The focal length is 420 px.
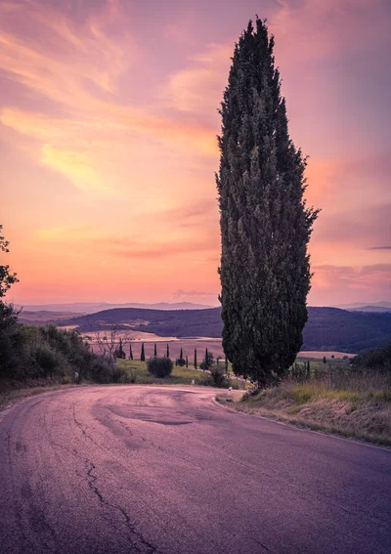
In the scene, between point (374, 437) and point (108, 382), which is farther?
point (108, 382)

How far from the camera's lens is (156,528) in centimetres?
414

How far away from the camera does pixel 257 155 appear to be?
1815 centimetres

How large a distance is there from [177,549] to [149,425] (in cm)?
677

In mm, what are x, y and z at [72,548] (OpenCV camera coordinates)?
(-1102, 2443, 3764)

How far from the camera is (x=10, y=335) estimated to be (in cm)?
2407

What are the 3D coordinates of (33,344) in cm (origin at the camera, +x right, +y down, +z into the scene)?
(-1133, 472, 2933)

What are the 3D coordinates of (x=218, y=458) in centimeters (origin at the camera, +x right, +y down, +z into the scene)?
(38, 301, 692)

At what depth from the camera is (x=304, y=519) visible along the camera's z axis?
439 cm

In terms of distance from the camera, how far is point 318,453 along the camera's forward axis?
7.40 meters

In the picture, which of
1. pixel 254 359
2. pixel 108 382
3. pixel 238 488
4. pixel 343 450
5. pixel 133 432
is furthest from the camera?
pixel 108 382

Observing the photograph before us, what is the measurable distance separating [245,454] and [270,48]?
778 inches

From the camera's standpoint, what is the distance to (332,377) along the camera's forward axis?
582 inches

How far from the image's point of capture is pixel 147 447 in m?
7.68

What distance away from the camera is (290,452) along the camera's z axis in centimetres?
739

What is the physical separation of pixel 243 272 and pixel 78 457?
12.8 meters

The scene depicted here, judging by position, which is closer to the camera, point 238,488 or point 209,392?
point 238,488

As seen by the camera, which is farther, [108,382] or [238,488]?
[108,382]

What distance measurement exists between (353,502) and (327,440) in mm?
4075

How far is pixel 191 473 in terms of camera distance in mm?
6055

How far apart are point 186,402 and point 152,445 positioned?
9.95 meters

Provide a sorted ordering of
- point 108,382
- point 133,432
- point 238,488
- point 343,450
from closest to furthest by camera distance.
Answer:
point 238,488, point 343,450, point 133,432, point 108,382

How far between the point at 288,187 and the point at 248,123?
3609 millimetres
